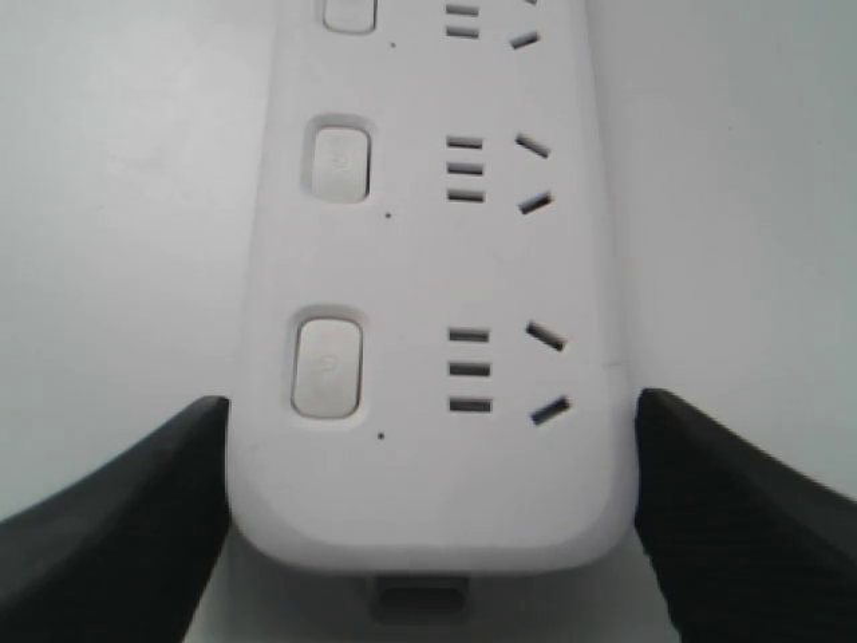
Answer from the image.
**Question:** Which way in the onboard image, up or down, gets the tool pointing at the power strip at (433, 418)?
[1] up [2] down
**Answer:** [1] up

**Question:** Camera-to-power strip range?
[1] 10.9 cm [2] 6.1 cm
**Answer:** [1] 10.9 cm

